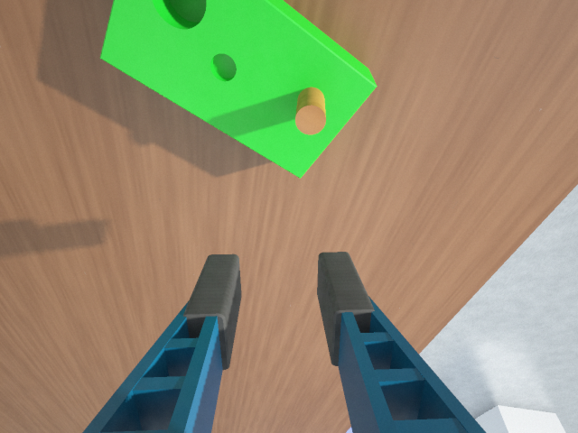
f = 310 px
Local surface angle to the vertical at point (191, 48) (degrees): 90°
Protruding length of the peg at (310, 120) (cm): 1.8 cm
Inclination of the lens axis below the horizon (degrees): 50°
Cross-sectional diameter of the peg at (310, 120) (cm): 1.0 cm
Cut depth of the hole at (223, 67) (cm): 0.4 cm
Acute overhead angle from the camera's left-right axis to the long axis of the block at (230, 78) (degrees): 33°
